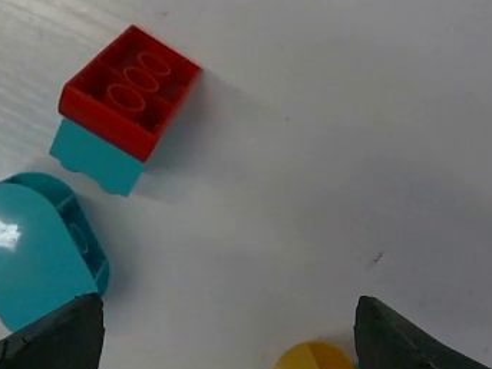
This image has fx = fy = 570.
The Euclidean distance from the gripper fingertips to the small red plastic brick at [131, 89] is 3.2 inches.
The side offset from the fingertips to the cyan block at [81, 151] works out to 2.1 inches to the left.
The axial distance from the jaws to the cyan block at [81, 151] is 2.6 inches.
